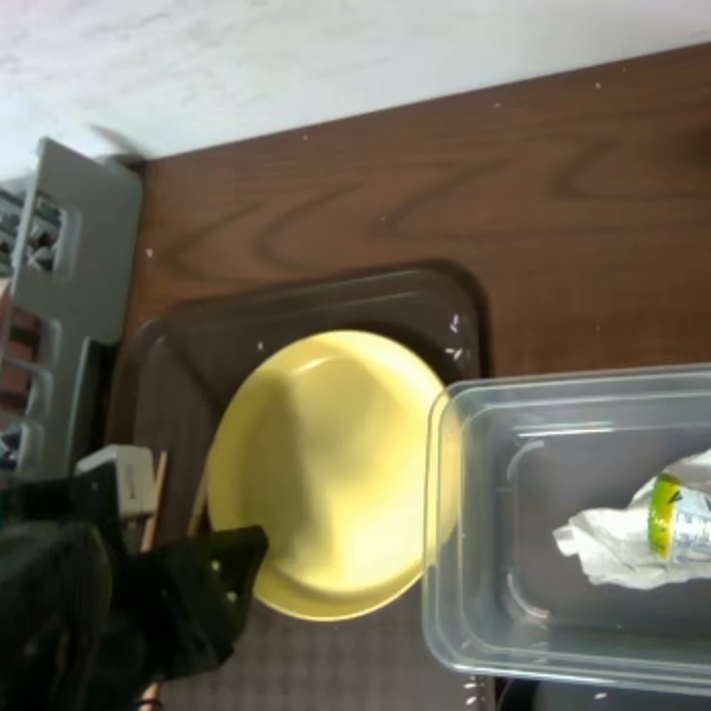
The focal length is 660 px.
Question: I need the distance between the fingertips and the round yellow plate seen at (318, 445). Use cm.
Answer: 37.0 cm

